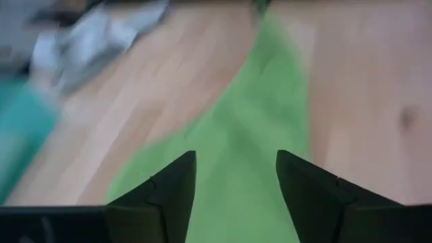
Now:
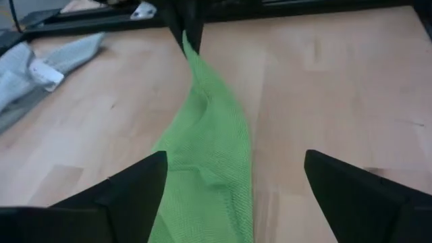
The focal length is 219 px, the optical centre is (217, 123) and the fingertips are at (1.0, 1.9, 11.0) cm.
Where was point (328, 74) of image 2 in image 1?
[372, 43]
